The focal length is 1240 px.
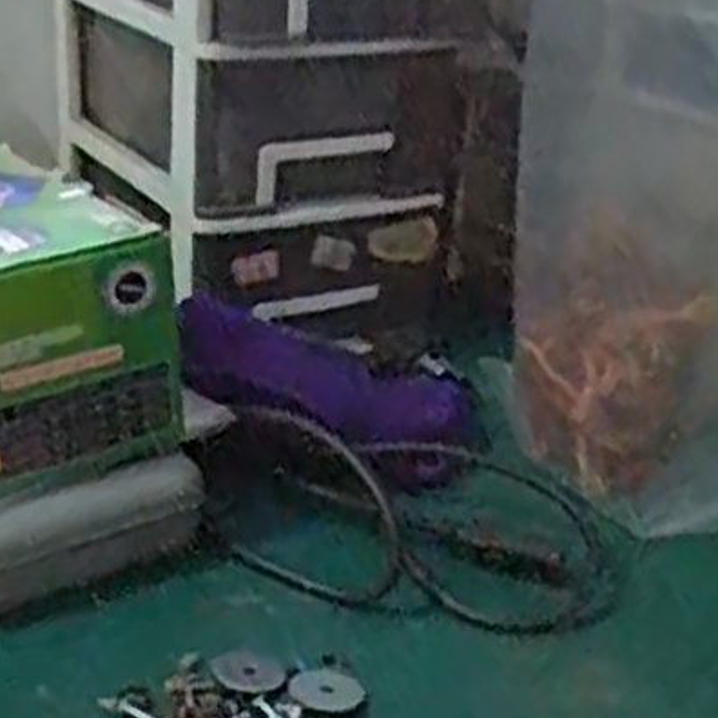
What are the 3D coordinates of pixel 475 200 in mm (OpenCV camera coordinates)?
(74, -101, 797)

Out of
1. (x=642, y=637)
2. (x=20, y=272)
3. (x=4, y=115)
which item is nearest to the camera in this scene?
(x=20, y=272)

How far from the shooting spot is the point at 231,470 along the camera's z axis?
568mm

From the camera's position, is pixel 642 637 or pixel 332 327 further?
pixel 332 327

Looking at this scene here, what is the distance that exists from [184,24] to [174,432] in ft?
0.77

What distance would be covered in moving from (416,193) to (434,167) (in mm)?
19

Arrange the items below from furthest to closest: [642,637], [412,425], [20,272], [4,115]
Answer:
[4,115]
[412,425]
[642,637]
[20,272]

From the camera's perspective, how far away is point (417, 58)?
0.73 meters

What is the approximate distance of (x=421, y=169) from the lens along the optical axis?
2.505 ft

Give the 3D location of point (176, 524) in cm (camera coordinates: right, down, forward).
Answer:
(-8.1, 7.4, 54.9)

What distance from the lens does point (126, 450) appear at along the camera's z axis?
1.749 feet

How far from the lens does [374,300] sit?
773mm

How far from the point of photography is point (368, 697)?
48.3 cm

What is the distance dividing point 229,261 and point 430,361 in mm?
132

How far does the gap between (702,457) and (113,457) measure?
1.018ft

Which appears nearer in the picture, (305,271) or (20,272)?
(20,272)

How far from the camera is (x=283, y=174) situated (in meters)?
0.70

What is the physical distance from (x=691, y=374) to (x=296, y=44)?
0.27 metres

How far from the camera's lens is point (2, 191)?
0.56 metres

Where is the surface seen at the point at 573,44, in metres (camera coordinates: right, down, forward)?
(0.115, -0.168, 0.675)

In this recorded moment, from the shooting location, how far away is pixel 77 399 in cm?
51.4

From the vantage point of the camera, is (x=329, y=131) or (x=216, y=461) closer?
(x=216, y=461)
